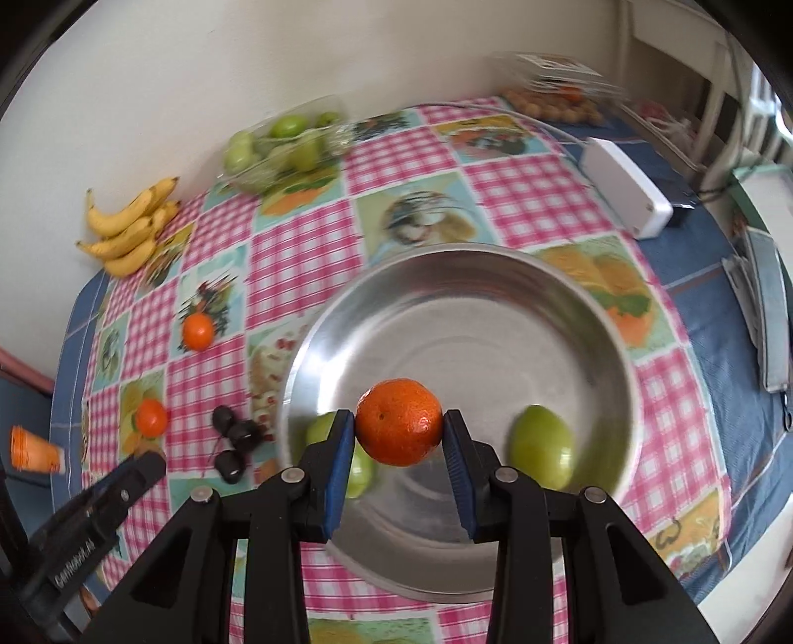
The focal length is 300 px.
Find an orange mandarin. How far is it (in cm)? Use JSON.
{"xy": [399, 421], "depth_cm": 11.0}
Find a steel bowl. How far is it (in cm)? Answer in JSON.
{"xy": [460, 282], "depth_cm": 21.8}
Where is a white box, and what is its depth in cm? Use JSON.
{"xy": [627, 193], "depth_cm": 20.0}
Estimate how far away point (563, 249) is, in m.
0.223
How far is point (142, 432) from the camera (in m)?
0.218
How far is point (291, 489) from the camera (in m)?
0.070
